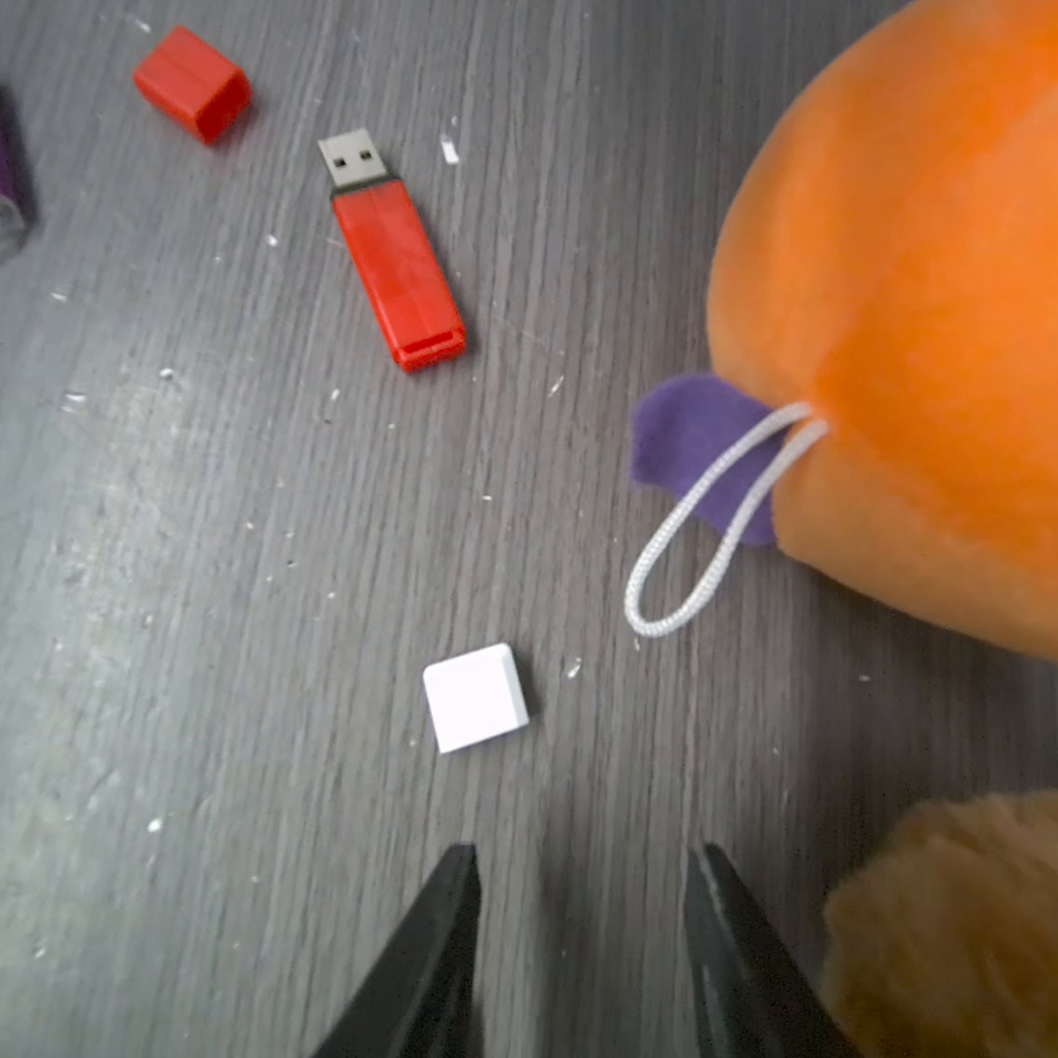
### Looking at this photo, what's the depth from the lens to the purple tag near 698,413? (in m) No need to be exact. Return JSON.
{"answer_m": 0.10}

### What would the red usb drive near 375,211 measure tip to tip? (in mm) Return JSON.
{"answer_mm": 56}

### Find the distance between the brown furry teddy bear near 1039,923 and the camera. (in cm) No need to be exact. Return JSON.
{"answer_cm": 8}

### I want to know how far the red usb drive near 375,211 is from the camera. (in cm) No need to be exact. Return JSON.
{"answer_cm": 13}

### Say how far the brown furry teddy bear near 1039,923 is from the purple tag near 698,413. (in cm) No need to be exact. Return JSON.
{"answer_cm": 8}

